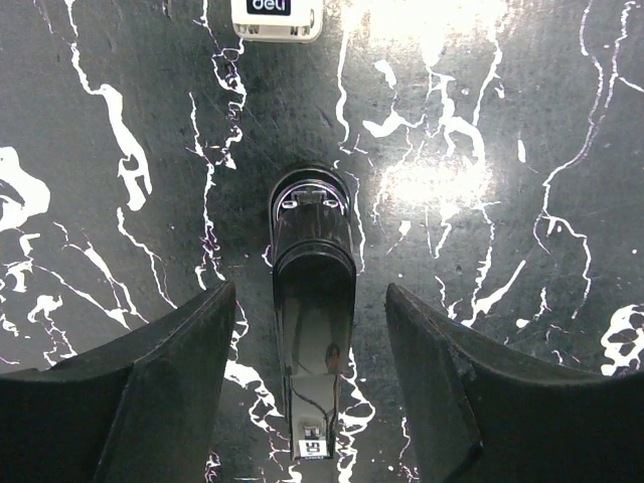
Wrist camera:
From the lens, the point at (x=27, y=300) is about 195 millimetres away.
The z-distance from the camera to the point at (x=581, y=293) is 205 millimetres.
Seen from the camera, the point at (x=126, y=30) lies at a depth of 145 millimetres.
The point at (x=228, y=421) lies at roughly 237 millimetres from the camera.
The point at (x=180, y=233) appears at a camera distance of 182 millimetres.
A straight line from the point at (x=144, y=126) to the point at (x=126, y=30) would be 35 millimetres long.
